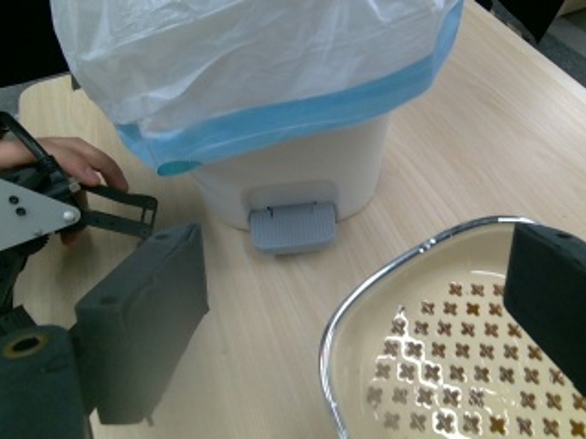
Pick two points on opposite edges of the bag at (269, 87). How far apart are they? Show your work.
Real span: about 16.9 cm
Edges: (83, 87), (425, 87)
Apparent span = 425 - 83 = 342 px
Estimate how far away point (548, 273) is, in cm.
8.3
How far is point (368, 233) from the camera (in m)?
0.346
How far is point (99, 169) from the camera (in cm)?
29.4
